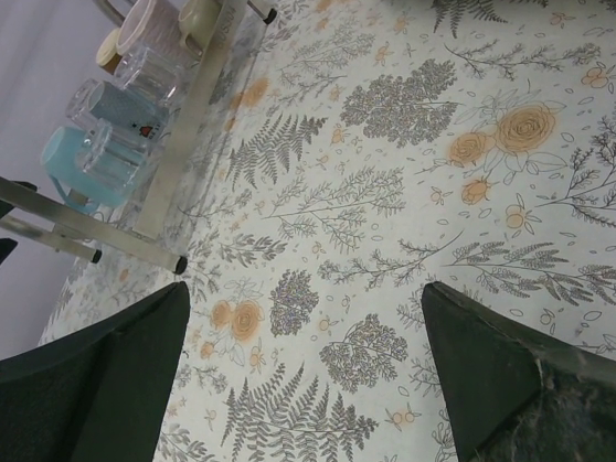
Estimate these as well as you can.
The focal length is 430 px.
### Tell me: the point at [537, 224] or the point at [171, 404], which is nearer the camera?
point at [537, 224]

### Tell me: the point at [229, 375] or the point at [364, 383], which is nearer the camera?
point at [364, 383]

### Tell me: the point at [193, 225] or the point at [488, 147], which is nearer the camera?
point at [488, 147]

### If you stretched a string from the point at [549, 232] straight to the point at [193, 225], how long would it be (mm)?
407

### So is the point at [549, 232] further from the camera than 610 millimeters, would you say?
no

